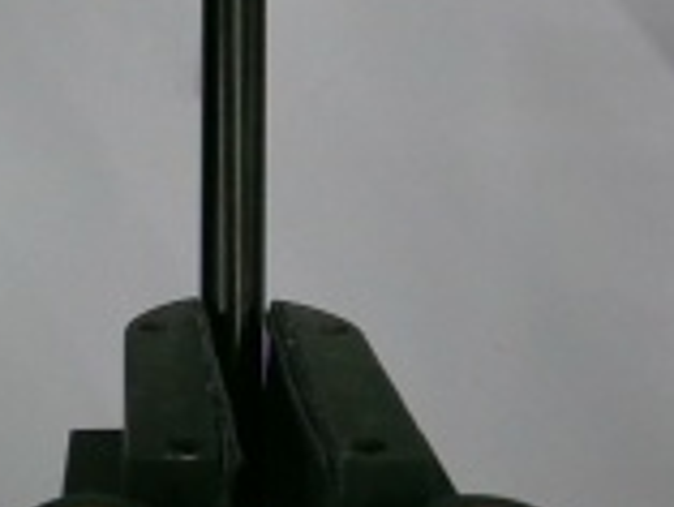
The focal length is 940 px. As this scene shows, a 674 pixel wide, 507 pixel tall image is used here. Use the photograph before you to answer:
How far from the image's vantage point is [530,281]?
22.3cm

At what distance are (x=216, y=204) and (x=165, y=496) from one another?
0.098ft

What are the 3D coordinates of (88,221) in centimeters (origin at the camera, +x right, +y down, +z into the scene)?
(-5.8, -0.8, 21.3)

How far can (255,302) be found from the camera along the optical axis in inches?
3.58

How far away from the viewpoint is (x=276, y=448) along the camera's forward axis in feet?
0.290

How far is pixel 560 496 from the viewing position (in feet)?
0.686

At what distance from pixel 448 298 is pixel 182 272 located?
0.198ft

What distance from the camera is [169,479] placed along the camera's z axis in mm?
72

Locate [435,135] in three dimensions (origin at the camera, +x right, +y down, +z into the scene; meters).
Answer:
(0.022, -0.027, 0.231)

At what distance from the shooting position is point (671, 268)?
9.01 inches

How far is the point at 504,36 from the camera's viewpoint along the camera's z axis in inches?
9.52

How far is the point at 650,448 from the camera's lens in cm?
21.5

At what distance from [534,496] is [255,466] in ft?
0.428

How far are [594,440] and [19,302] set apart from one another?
0.429 feet

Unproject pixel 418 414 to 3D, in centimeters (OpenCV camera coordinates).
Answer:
(1.7, 3.6, 21.0)

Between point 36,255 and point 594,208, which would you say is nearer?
point 36,255

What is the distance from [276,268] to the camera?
21.6cm

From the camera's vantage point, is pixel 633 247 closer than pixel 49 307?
No

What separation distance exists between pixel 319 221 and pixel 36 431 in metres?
0.081

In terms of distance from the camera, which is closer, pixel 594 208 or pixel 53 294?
pixel 53 294
